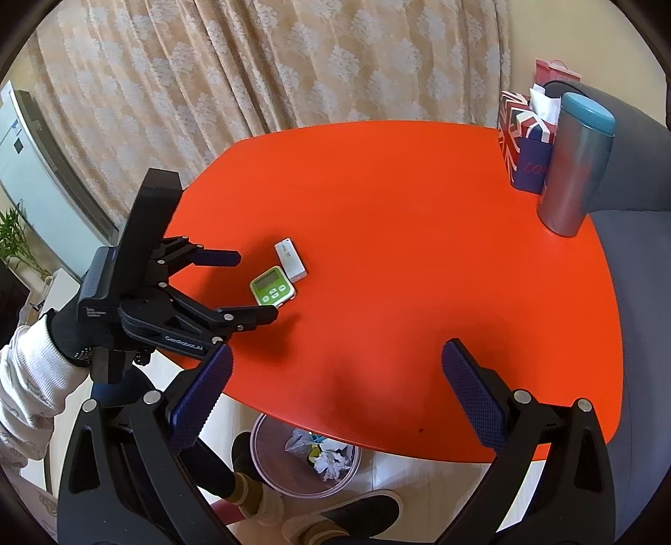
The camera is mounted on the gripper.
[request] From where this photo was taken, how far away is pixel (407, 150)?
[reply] About 0.371 meters.
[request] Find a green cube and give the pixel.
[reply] There isn't a green cube in this view.
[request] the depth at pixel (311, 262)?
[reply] About 0.275 meters.
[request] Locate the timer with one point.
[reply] (273, 290)
